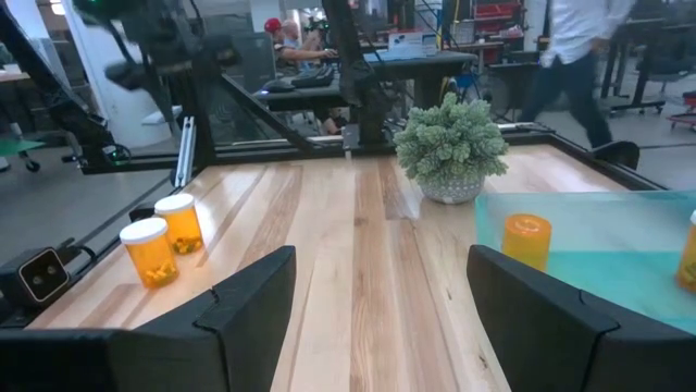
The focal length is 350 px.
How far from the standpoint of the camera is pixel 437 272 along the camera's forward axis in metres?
0.373

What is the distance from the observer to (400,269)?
15.13 inches

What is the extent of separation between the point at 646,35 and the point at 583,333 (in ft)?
14.306

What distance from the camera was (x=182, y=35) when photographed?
0.495m

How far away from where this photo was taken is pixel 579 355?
6.1 cm

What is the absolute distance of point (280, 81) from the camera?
1391 mm

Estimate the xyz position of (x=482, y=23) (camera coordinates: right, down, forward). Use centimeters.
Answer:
(133.7, -173.7, 350.7)

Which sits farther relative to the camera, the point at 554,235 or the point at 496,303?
the point at 554,235

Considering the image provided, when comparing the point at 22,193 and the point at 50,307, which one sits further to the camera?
the point at 22,193

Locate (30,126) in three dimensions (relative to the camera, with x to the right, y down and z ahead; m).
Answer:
(-3.042, -0.683, 3.369)

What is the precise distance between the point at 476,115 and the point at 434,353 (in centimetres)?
30.6

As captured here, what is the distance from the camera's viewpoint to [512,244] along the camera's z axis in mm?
318

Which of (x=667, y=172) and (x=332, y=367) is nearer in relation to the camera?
(x=332, y=367)

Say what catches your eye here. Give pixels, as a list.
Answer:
- person [571,49]

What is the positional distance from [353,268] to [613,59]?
417.6cm

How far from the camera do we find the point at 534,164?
0.638m

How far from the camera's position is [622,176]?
0.545 m

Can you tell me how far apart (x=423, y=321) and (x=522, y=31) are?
397.8 cm
